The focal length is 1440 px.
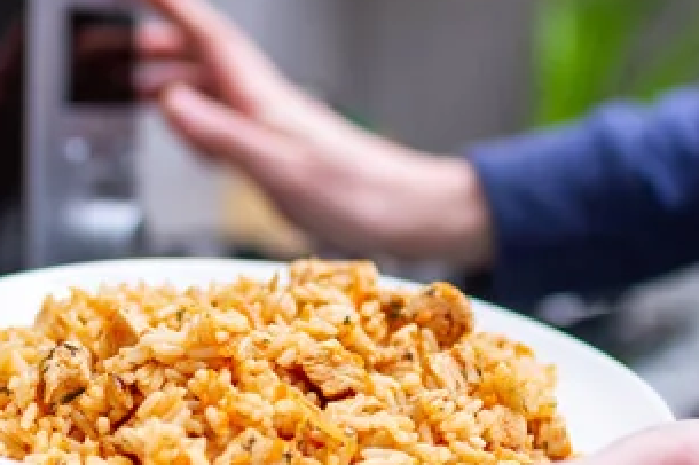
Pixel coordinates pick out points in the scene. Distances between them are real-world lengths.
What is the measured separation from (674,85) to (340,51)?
53cm

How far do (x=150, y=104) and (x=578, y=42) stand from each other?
3.34 feet

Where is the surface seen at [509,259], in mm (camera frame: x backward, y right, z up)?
(-1150, 126, -22)

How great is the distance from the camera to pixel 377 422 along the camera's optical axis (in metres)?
0.52

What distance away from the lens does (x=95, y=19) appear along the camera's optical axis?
37.0 inches

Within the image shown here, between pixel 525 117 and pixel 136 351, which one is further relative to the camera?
pixel 525 117

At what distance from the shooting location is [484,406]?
0.56m

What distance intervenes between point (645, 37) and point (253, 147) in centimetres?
147

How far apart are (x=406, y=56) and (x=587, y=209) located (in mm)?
1392

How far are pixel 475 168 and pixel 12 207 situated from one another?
0.42 metres

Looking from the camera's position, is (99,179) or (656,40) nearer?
(99,179)

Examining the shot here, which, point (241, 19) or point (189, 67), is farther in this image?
point (241, 19)

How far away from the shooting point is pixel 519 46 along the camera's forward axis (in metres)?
2.50

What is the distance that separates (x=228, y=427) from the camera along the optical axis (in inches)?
19.7

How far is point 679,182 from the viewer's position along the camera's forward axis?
115 centimetres

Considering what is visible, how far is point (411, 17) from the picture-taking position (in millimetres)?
2506

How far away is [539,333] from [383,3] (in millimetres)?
1908

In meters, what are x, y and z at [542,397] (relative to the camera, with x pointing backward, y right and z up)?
(-0.56, 0.07, -0.06)

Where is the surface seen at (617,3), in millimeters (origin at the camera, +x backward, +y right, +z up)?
(-2224, 406, 349)

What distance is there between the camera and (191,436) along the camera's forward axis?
0.50 metres

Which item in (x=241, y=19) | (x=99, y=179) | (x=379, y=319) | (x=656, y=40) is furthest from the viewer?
(x=656, y=40)

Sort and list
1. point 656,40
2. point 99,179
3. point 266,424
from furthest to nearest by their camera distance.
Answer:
point 656,40, point 99,179, point 266,424

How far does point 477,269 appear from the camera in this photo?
120 centimetres
